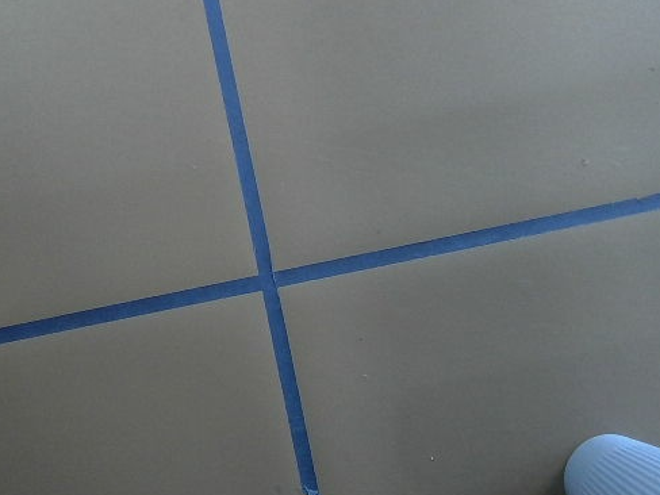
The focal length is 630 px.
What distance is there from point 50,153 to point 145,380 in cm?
15.5

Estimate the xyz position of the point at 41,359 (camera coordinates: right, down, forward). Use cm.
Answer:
(-18.1, 7.0, 38.5)

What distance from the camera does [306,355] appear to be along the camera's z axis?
0.391 m

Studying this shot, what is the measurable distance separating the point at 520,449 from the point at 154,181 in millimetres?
280

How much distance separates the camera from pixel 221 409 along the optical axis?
0.389m

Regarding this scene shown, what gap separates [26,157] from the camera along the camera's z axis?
15.19 inches

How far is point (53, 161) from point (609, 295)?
356 mm

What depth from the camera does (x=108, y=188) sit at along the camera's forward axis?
1.272 feet

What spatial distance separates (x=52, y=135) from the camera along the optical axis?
0.387 meters

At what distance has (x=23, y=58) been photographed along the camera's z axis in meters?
0.386

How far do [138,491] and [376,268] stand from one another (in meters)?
0.202

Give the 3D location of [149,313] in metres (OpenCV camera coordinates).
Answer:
(-0.113, 0.041, 0.389)

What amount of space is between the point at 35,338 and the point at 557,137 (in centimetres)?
34.9

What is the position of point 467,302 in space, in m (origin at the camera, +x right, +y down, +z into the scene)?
(0.085, 0.034, 0.396)

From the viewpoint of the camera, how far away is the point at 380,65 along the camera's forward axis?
0.395 m

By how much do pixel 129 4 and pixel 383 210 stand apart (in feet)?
0.678

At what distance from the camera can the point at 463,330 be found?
39.5 centimetres

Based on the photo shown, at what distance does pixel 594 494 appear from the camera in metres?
0.347
